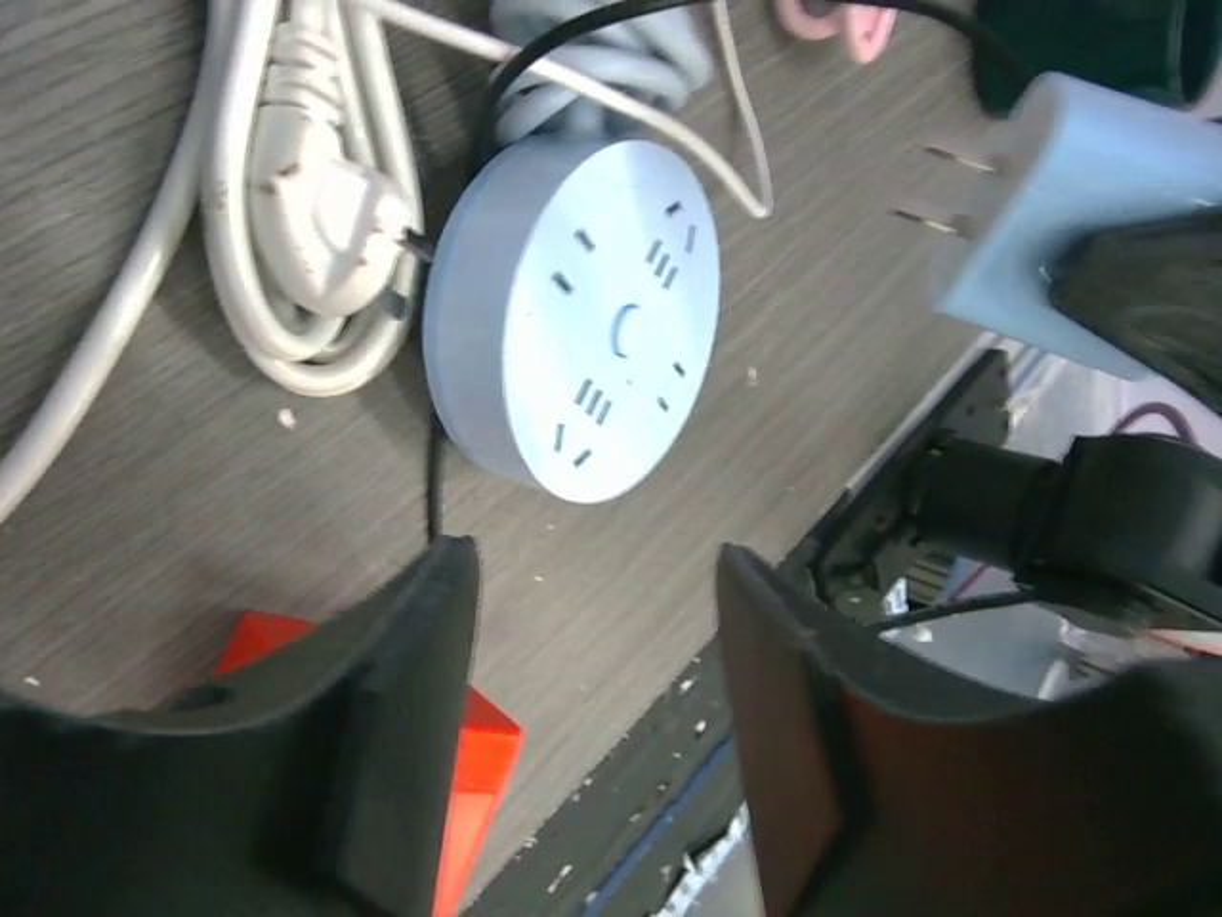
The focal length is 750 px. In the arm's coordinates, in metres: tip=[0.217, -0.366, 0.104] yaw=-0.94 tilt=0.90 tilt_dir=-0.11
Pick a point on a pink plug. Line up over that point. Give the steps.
Pink plug: at (863, 27)
Spot straight below the gripper: (394, 466)
Gap right in the picture: about 0.173 m
Gap up in the picture: about 0.139 m
Picture right, in the arm's axes = (cos(yaw), sin(yaw)) = (cos(-0.94), sin(-0.94)) = (0.590, -0.808)
Picture up, in the arm's axes = (-sin(yaw), cos(yaw)) = (0.808, 0.590)
Move = gap right * picture right + gap up * picture up = 0.173 * (0.590, -0.808) + 0.139 * (0.808, 0.590) = (0.214, -0.058) m
Target = tip + move = (0.217, -0.366) + (0.214, -0.058) = (0.431, -0.424) m
Distance to move = sqrt(0.214^2 + (-0.058)^2) = 0.222 m
Lined up before moving (within 0.02 m)? 0.222 >= 0.02, so no
